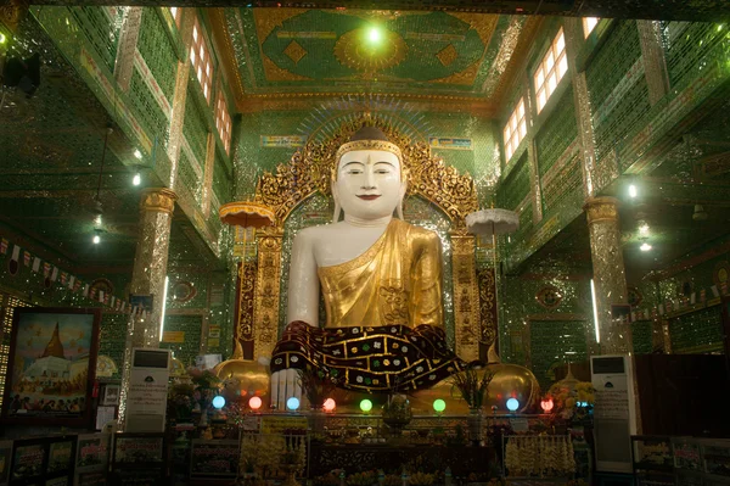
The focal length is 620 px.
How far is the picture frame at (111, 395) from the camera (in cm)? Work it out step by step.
Edge pixels: (110, 384), (110, 405)
True size ≈ 30.6 cm
Apparent size = 405 - 384 = 21 px
Distance = focal length × true size / apparent size = 620 × 30.6 / 21 = 903.4 cm
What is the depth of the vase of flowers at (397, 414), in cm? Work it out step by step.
Edge pixels: (397, 393), (397, 434)
True size ≈ 36.3 cm
Apparent size = 434 - 393 = 41 px
Distance = focal length × true size / apparent size = 620 × 36.3 / 41 = 548.9 cm
